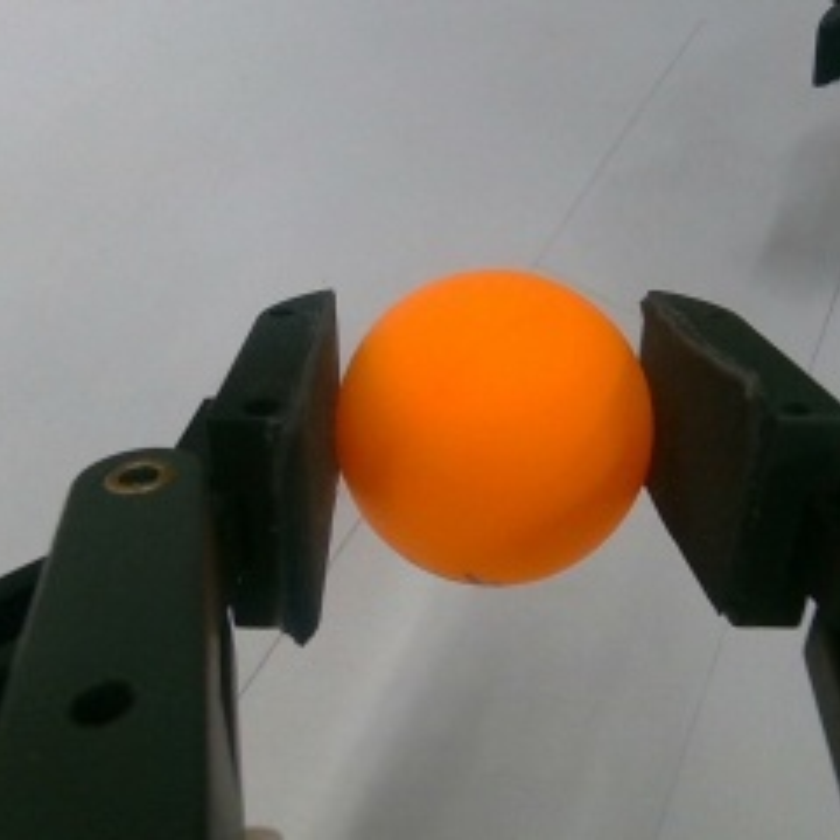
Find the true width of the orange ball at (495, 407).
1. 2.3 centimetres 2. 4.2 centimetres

2.

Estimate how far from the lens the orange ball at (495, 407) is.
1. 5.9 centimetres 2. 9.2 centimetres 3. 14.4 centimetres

2.

